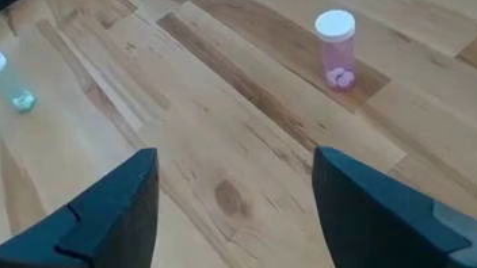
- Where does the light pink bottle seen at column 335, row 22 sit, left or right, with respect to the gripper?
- right
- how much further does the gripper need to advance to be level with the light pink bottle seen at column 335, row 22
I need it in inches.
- approximately 8.1 inches
